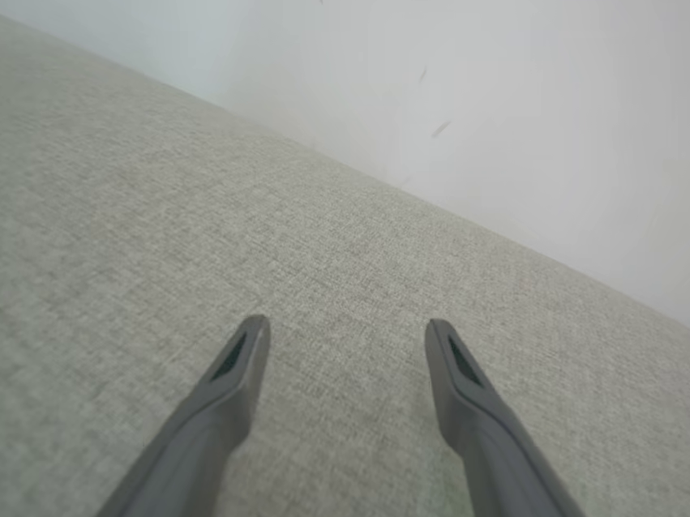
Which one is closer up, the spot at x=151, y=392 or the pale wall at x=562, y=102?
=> spot at x=151, y=392
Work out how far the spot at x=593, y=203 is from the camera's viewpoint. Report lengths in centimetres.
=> 23.5
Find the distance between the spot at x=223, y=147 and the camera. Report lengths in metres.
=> 0.176
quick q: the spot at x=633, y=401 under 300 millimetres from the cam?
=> Yes.
